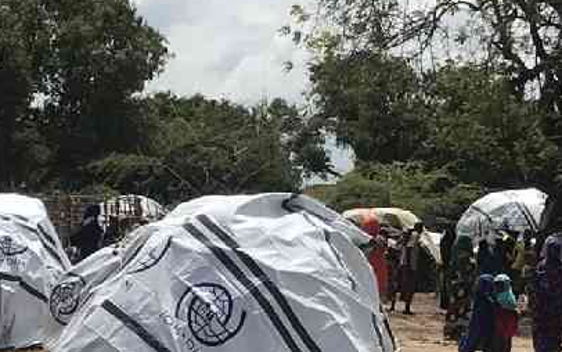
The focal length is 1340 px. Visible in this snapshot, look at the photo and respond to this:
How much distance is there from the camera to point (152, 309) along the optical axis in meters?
10.2

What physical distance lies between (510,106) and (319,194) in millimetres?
19283

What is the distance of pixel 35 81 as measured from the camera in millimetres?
42269

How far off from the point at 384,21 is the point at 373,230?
4.33 meters

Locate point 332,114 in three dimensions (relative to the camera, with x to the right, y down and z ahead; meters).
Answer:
(1.47, -1.75, 38.46)

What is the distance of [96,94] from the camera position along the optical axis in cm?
4247

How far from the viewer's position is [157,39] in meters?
43.9

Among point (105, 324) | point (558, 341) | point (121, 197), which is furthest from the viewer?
point (121, 197)

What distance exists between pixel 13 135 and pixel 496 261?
29.3m

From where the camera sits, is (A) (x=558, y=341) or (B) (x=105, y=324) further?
(A) (x=558, y=341)

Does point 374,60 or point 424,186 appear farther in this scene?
point 424,186

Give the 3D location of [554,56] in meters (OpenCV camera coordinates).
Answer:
(4.58, -2.00, 23.00)

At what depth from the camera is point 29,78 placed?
4164 cm

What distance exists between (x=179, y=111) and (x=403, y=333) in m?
34.5

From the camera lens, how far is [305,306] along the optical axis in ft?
34.1

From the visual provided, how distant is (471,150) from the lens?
23.1 meters

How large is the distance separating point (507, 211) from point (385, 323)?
24371mm

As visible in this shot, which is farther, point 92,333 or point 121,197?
point 121,197

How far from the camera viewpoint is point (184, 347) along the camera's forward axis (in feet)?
33.3

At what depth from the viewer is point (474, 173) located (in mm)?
42572

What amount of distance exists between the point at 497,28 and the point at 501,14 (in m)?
0.31

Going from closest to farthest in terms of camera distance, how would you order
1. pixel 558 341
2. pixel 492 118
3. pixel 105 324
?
pixel 105 324, pixel 558 341, pixel 492 118

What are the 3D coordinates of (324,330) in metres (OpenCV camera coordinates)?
(0.34, 1.19, 10.32)
